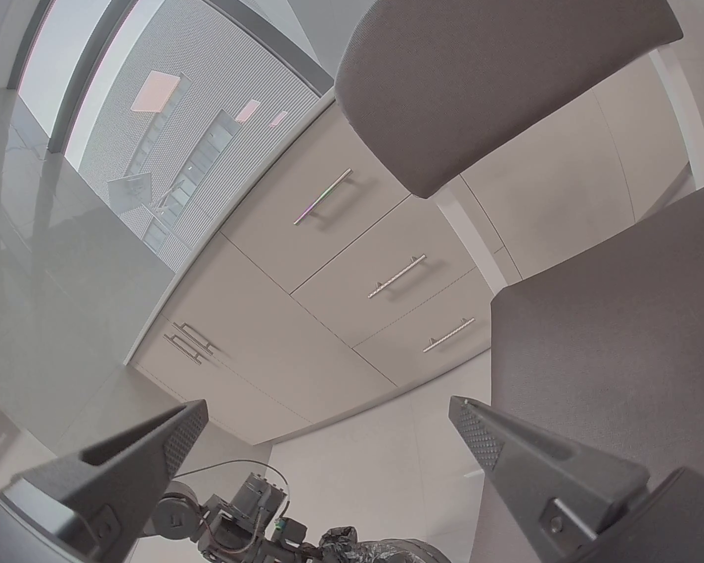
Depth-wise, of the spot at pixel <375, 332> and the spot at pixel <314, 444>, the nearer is the spot at pixel <375, 332>.
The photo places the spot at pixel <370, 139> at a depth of 0.264 m.
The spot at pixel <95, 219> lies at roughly 0.900 m from the camera.
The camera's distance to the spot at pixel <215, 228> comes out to 0.502 m.
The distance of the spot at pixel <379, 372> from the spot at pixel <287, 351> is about 0.270 m.
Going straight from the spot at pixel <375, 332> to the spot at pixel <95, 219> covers 1.463 m.
